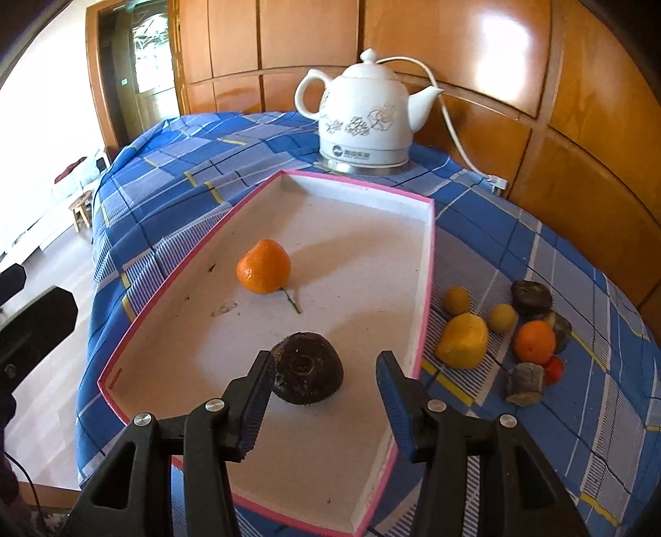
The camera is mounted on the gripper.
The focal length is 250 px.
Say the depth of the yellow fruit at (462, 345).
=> around 15.4 cm
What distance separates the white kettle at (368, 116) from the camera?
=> around 28.3 cm
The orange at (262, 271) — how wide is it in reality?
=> around 4.1 cm
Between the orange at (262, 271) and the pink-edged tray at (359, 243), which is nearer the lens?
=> the orange
